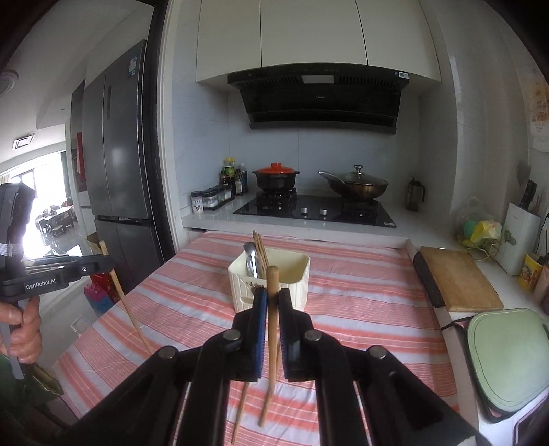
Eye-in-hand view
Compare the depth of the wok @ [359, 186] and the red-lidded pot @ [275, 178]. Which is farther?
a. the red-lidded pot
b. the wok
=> a
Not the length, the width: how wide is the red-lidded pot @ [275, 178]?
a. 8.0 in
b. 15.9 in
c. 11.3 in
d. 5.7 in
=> a
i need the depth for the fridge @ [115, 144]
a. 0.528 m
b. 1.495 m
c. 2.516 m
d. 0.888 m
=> d
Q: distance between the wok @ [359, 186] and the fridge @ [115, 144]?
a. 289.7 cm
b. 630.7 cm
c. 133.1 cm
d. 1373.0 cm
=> c
